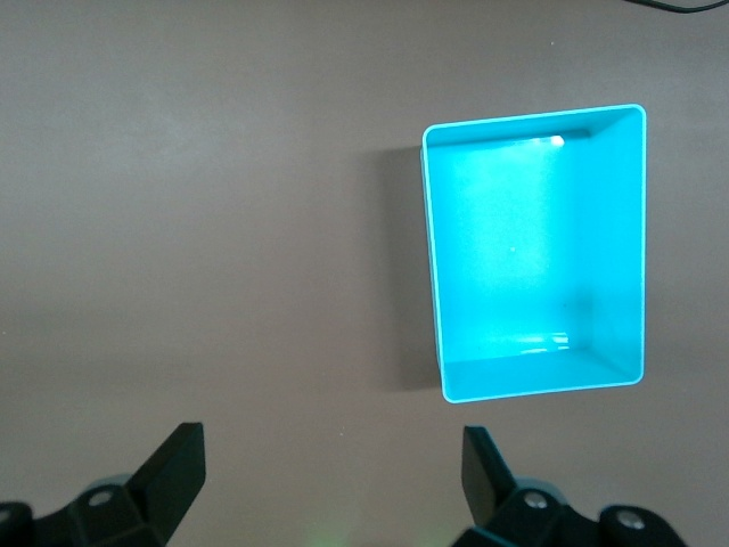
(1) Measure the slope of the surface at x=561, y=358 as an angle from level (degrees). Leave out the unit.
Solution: 84
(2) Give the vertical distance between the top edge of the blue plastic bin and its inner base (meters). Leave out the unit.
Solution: 0.10
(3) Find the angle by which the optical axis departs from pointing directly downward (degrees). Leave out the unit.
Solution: 10
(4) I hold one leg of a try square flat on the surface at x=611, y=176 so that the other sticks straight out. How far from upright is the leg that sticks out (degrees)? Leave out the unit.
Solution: 85
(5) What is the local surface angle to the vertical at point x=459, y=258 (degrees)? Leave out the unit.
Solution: 89
